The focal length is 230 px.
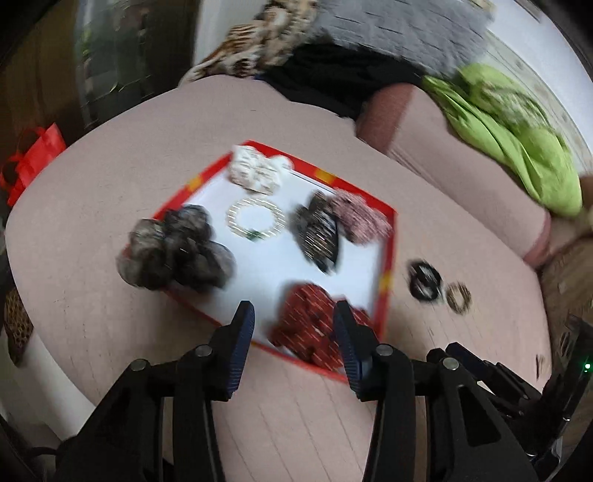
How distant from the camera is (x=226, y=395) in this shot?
0.060 meters

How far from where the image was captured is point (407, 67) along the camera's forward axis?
45.3 centimetres

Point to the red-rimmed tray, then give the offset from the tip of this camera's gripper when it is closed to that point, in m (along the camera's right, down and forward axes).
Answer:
[387,267], offset (0.117, -0.010, 0.140)

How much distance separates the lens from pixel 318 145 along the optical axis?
0.442 metres

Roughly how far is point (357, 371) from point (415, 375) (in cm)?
2.3

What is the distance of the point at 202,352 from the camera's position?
7.3 centimetres

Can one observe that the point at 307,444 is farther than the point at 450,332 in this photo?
No

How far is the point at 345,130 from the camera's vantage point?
53.6 centimetres

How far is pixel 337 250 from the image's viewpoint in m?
0.247

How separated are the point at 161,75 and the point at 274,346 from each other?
1116 millimetres

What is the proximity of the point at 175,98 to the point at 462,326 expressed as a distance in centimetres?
81.2

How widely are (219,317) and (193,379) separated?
0.147 metres

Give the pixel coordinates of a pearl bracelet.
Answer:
(256, 219)

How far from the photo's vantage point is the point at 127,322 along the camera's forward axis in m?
0.170

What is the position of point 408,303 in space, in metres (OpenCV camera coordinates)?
(0.153, 0.074, 0.274)

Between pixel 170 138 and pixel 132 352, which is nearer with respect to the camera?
pixel 132 352

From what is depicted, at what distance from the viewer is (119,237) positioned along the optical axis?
0.703 feet

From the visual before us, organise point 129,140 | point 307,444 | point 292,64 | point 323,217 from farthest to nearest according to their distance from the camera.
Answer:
point 292,64
point 129,140
point 323,217
point 307,444

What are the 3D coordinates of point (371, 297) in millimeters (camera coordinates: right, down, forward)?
(91, 59, 256)
